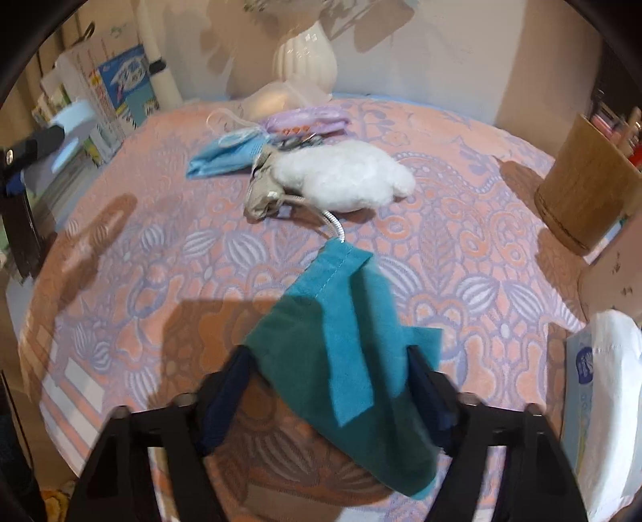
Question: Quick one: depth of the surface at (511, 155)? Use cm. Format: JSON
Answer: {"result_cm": 20.9}

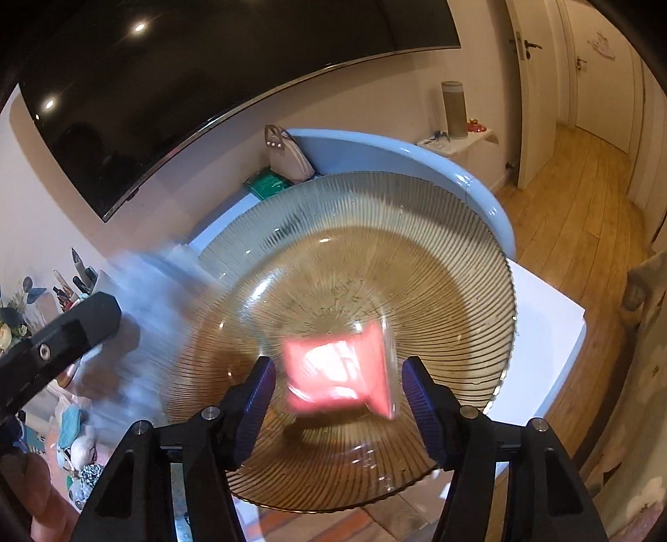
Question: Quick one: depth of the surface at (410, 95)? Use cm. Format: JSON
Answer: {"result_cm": 58.0}

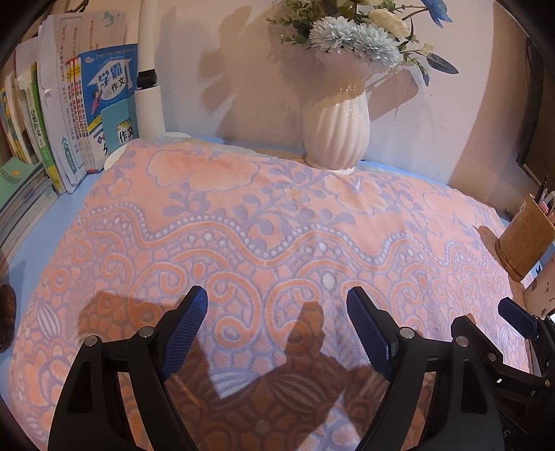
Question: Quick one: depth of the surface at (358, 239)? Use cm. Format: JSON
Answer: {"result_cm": 19.1}

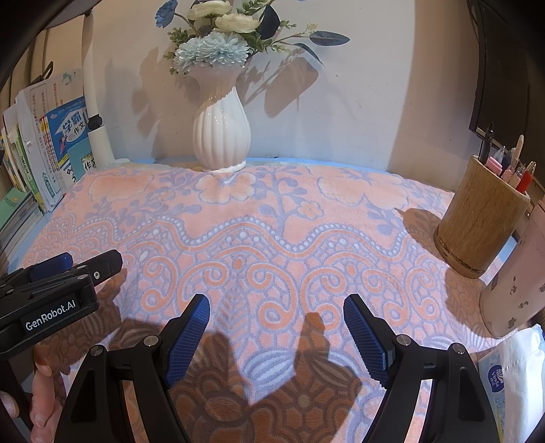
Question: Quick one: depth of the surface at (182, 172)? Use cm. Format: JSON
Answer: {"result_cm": 28.9}

